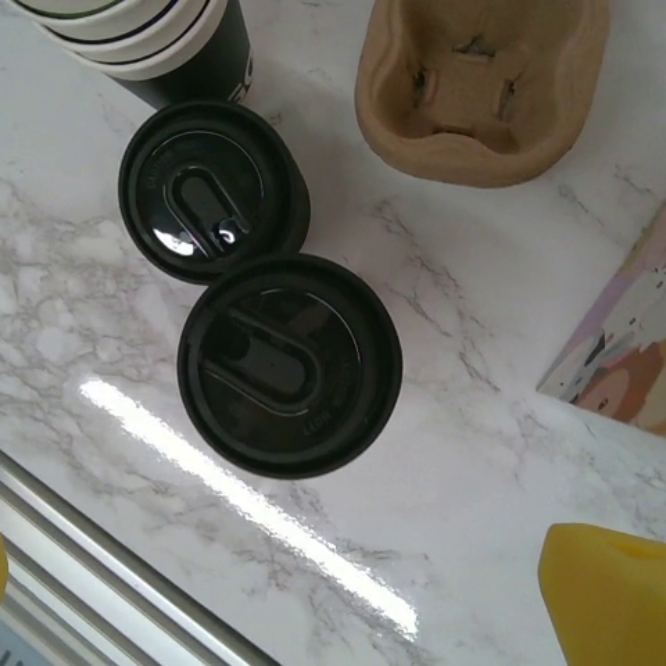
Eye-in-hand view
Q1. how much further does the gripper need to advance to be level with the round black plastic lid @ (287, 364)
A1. Close to 4.3 inches.

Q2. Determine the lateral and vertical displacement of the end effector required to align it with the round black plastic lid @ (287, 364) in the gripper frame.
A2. The gripper should go 0.2 inches right and 0.8 inches down.

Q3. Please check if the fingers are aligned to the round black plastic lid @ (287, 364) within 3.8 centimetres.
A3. yep

